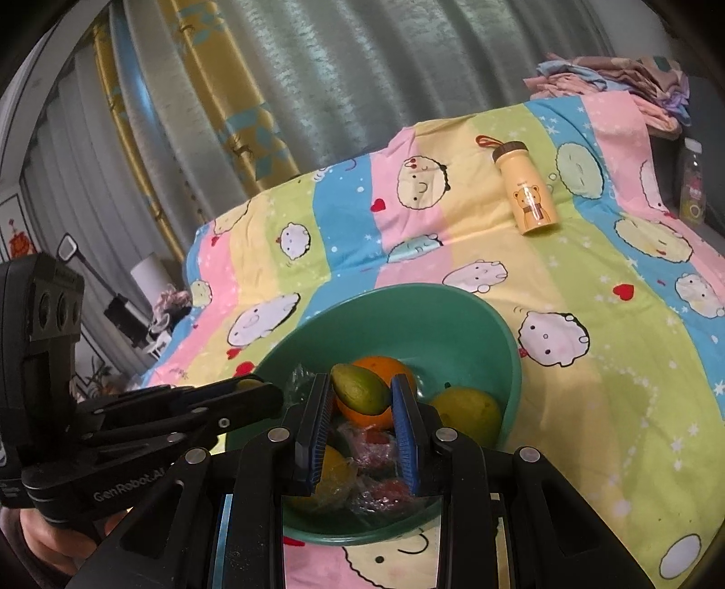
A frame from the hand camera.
Please compare the surface at (210, 510) and the surface at (205, 434) and say which is nearer to the camera.

The surface at (210, 510).

How distant is the surface at (205, 434) from the surface at (473, 153)? No need to be exact.

~50 cm.

Estimate the camera's range to the surface at (326, 321). No need to be exact.

~26 cm.

the depth at the surface at (146, 246)? No need to be exact.

~111 cm.

what is distance between the surface at (326, 321) and the surface at (210, 510)
No need to be exact.

~21 cm.

what is distance between the surface at (181, 310) and the surface at (146, 246)
No need to be exact.

~71 cm.

Can you tell how far the surface at (302, 91) is from the camera? No need to be exact.

~70 cm.

What's the camera's distance to the surface at (181, 310)? No need to be exact.

~77 cm.

